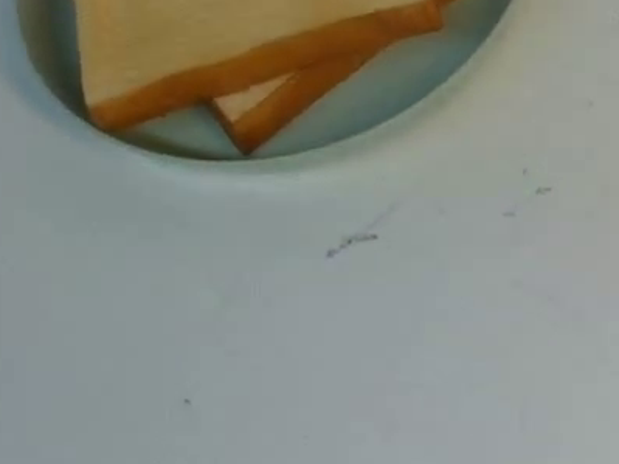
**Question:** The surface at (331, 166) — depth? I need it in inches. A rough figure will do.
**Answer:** About 19 in from the camera.

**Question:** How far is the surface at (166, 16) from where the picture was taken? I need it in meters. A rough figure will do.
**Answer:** It's 0.48 m away.

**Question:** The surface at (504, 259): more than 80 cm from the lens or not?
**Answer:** no

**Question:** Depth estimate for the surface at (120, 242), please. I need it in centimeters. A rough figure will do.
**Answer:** It's 48 cm away.

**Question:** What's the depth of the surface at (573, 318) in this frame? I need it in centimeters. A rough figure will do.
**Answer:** 42 cm from the camera.

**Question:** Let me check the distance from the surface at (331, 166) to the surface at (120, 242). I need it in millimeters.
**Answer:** It's about 73 mm.

